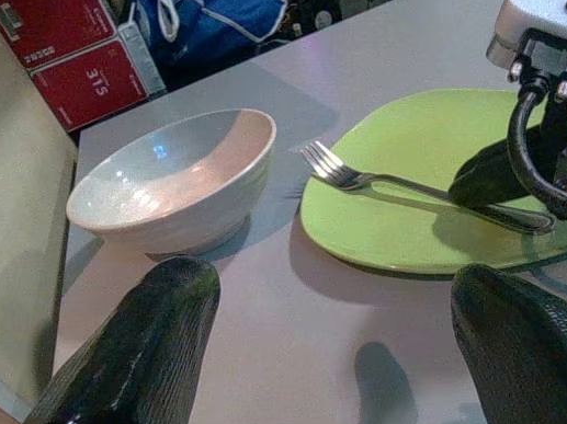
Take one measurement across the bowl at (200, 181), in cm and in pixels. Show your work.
Physical span: about 12.2 cm
Endpoints: (84, 228), (267, 155)
Apparent span = sqrt((267 - 84)^2 + (228 - 155)^2) = 197 px
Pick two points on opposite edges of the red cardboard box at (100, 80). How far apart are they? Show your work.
Physical span: about 14.5 cm
Endpoints: (48, 102), (132, 67)
Apparent span = sqrt((132 - 48)^2 + (102 - 67)^2) = 91 px
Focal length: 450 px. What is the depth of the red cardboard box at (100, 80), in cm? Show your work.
Depth = focal length * physical span / apparent span = 450 * 14.5 / 91 = 71.7 cm
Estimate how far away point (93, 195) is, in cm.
33.4
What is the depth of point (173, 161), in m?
0.380
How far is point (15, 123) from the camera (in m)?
0.536
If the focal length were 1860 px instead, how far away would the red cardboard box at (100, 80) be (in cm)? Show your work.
Depth = focal length * physical span / apparent span = 1860 * 14.5 / 91 = 296.4 cm
